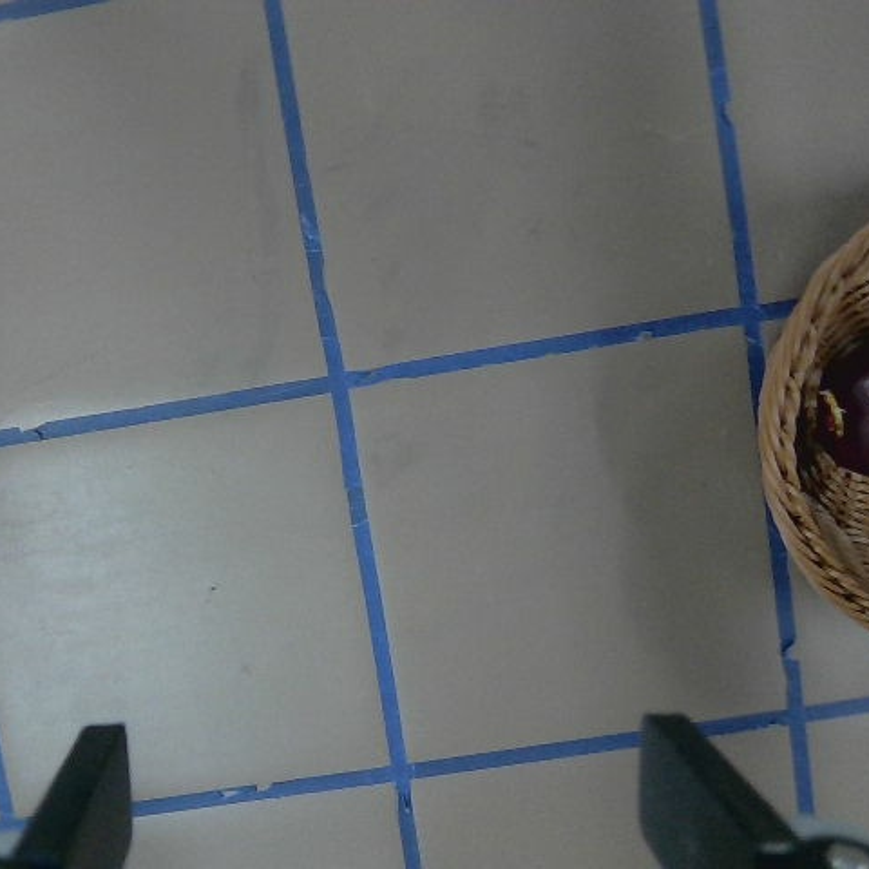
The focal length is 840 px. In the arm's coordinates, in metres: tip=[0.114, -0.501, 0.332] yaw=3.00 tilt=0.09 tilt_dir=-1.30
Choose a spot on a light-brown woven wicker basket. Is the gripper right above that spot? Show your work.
Light-brown woven wicker basket: pixel (833, 511)
Where the gripper would land: (360, 515)
Offset right in the picture ≈ 0.266 m
Offset up in the picture ≈ -0.001 m
Picture right, in the arm's axes = (cos(yaw), sin(yaw)) = (cos(3.00), sin(3.00)) = (-0.990, 0.141)
Picture up, in the arm's axes = (-sin(yaw), cos(yaw)) = (-0.141, -0.990)
Move = offset right × picture right + offset up × picture up = 0.266 × (-0.990, 0.141) + (-0.001) × (-0.141, -0.990) = (-0.263, 0.038) m
Target = tip + move = (0.114, -0.501) + (-0.263, 0.038) = (-0.149, -0.463) m
Distance to move = √((-0.263)² + 0.038²) = 0.266 m
Lined up (within 0.02 m)? 0.266 ≥ 0.02, so no
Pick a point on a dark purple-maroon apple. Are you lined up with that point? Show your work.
Dark purple-maroon apple: pixel (853, 420)
Where the gripper would land: (360, 515)
Offset right in the picture ≈ 0.266 m
Offset up in the picture ≈ 0.051 m
Picture right, in the arm's axes = (cos(yaw), sin(yaw)) = (cos(3.00), sin(3.00)) = (-0.990, 0.141)
Picture up, in the arm's axes = (-sin(yaw), cos(yaw)) = (-0.141, -0.990)
Move = offset right × picture right + offset up × picture up = 0.266 × (-0.990, 0.141) + 0.051 × (-0.141, -0.990) = (-0.271, -0.013) m
Target = tip + move = (0.114, -0.501) + (-0.271, -0.013) = (-0.157, -0.514) m
Distance to move = √((-0.271)² + (-0.013)²) = 0.271 m
Lined up (within 0.02 m)? 0.271 ≥ 0.02, so no
